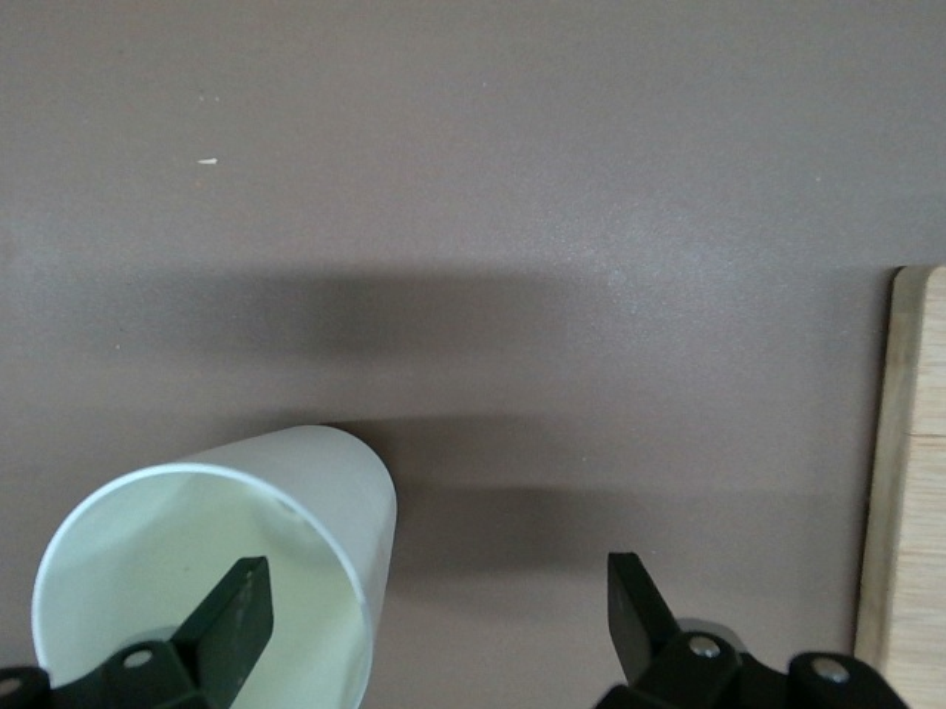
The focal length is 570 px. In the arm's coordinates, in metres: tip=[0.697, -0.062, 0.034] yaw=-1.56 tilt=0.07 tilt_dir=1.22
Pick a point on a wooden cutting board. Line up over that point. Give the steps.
Wooden cutting board: pixel (902, 613)
Spot straight below the gripper: (451, 517)
Error right in the image ≈ 0.145 m
Error up in the image ≈ -0.027 m
Image right, in the arm's axes = (cos(yaw), sin(yaw)) = (cos(-1.56), sin(-1.56)) = (0.011, -1.000)
Image up, in the arm's axes = (-sin(yaw), cos(yaw)) = (1.000, 0.011)
Move = error right × image right + error up × image up = 0.145 × (0.011, -1.000) + (-0.027) × (1.000, 0.011) = (-0.025, -0.145) m
New position = tip + move = (0.697, -0.062) + (-0.025, -0.145) = (0.672, -0.207) m
Distance to move = √((-0.025)² + (-0.145)²) = 0.147 m
Lined up before moving (within 0.02 m)? 0.147 ≥ 0.02, so no
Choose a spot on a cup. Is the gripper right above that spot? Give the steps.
Cup: pixel (300, 498)
Spot straight below the gripper: (451, 517)
Error right in the image ≈ -0.025 m
Error up in the image ≈ 0.033 m
Image right, in the arm's axes = (cos(yaw), sin(yaw)) = (cos(-1.56), sin(-1.56)) = (0.011, -1.000)
Image up, in the arm's axes = (-sin(yaw), cos(yaw)) = (1.000, 0.011)
Move = error right × image right + error up × image up = -0.025 × (0.011, -1.000) + 0.033 × (1.000, 0.011) = (0.033, 0.025) m
New position = tip + move = (0.697, -0.062) + (0.033, 0.025) = (0.730, -0.037) m
Distance to move = √(0.033² + 0.025²) = 0.041 m
Lined up (within 0.02 m)? 0.041 ≥ 0.02, so no
